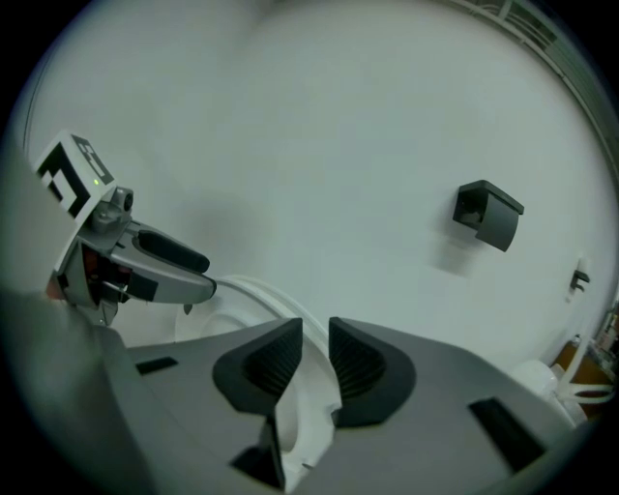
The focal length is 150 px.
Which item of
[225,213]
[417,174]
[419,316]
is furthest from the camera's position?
[225,213]

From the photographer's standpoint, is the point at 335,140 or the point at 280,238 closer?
the point at 335,140

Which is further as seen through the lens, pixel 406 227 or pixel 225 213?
pixel 225 213

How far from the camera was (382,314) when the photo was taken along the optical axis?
40.4 cm

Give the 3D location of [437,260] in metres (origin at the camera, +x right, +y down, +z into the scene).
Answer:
(0.342, 0.043, 0.336)

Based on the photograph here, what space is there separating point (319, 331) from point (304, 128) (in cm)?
49.0

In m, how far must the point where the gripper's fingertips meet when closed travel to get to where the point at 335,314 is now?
0.390

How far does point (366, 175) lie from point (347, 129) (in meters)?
0.144

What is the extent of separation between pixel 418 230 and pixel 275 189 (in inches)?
16.75

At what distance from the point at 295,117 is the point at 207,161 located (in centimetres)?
40.5

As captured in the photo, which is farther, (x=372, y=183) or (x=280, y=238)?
(x=280, y=238)

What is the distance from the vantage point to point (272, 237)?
457 mm

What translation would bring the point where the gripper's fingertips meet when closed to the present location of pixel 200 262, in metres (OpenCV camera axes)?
(-0.143, -0.030, 0.056)

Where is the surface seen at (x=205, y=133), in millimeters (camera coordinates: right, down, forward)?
(-478, -486, 454)

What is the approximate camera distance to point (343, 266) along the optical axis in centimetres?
41.1

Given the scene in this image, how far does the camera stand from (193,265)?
15.8 cm

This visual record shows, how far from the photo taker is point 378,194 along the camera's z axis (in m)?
0.352

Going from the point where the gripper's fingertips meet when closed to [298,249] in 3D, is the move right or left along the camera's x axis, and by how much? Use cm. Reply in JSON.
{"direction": "left", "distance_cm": 4.3}

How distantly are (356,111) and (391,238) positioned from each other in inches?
14.53

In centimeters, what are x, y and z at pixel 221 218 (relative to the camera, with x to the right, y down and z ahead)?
(-35.8, -10.4, 50.2)

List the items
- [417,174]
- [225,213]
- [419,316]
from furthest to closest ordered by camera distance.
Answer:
1. [225,213]
2. [419,316]
3. [417,174]

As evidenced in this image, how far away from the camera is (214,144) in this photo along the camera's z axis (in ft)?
1.483

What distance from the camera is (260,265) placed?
491 mm

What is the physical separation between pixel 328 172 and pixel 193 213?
0.616 metres

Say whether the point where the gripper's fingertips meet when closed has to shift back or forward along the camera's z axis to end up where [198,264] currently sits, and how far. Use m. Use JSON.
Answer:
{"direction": "forward", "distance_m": 0.054}

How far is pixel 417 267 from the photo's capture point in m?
0.356

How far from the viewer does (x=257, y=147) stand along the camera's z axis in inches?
16.11
